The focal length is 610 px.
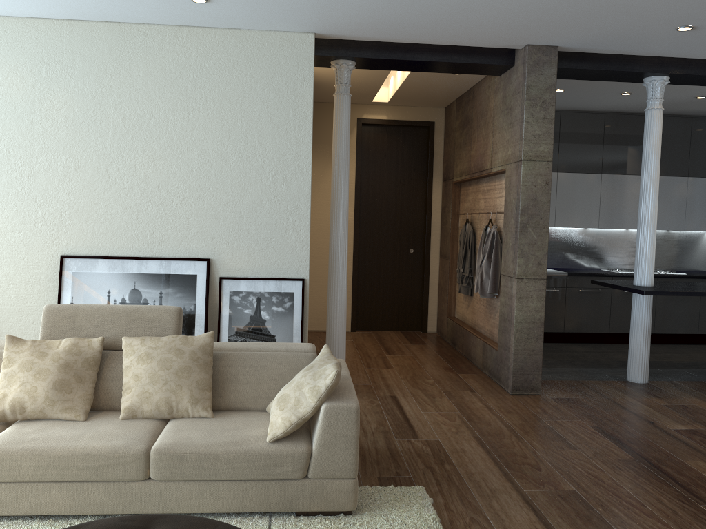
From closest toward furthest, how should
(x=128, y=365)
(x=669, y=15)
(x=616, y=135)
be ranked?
(x=128, y=365), (x=669, y=15), (x=616, y=135)

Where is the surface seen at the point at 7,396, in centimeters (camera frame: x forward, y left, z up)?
(318, 180, -69)

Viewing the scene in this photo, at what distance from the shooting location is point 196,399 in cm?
330

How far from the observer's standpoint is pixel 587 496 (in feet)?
11.1

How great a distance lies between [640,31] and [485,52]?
4.11ft

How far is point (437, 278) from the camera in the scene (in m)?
8.19

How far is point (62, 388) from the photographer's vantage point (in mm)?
3218

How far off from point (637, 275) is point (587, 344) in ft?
6.86

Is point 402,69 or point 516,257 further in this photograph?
point 402,69

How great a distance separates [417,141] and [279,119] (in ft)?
11.4

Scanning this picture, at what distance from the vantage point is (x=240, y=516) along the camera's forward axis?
2.99 m

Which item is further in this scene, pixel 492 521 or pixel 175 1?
pixel 175 1

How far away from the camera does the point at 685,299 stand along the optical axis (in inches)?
308

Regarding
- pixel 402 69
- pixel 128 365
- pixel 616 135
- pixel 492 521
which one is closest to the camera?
pixel 492 521

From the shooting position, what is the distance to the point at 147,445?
2.94 metres

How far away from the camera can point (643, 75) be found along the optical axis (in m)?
5.64

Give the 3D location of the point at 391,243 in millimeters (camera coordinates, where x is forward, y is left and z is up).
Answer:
(8198, -513, 282)

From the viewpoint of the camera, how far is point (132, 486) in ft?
9.55

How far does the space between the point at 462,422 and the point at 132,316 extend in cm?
249

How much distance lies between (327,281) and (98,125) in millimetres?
3845

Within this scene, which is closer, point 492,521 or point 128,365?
point 492,521

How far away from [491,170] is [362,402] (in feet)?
8.63

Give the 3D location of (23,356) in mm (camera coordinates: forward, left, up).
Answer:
(3307, 1781, -498)
